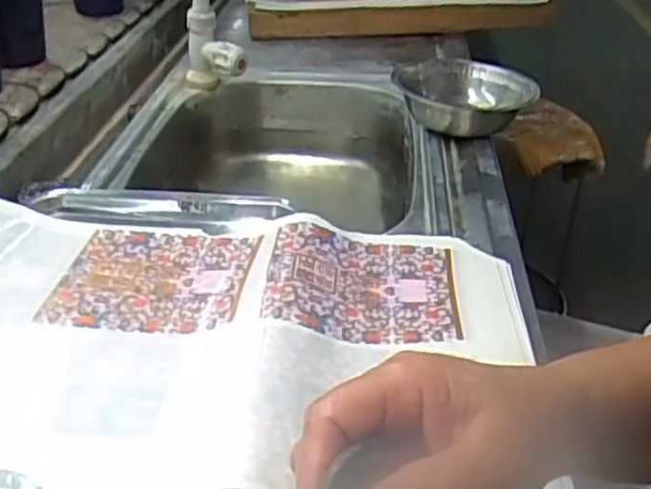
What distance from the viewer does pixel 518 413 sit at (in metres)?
0.274

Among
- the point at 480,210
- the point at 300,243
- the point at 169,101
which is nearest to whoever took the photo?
the point at 300,243

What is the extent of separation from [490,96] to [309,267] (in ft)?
1.371

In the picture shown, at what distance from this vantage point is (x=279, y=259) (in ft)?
1.860

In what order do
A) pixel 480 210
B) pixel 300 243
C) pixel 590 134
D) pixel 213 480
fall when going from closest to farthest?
pixel 213 480 → pixel 300 243 → pixel 480 210 → pixel 590 134

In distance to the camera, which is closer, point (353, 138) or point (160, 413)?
point (160, 413)

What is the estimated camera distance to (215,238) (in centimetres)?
62.7

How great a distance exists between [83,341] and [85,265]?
9.4 centimetres

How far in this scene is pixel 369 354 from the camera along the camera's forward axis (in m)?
0.503

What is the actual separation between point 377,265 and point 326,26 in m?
0.679

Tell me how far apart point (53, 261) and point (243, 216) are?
0.523 ft

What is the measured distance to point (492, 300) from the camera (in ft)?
1.812

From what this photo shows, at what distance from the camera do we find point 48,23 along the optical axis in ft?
3.759

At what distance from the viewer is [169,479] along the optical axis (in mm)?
406

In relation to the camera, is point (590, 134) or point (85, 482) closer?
point (85, 482)

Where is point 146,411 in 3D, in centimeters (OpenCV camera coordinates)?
(-11.0, 10.2, 45.4)

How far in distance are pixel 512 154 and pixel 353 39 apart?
14.85 inches

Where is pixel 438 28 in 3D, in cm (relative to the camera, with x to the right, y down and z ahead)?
(18.8, -35.9, 122.9)

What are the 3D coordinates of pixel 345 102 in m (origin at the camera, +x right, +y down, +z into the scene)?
(0.027, -0.193, 1.008)

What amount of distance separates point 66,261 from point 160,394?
0.198 meters

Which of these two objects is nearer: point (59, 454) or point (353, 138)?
point (59, 454)

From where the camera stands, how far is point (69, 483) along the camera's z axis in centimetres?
40.9

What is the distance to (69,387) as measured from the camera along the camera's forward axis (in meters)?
0.473
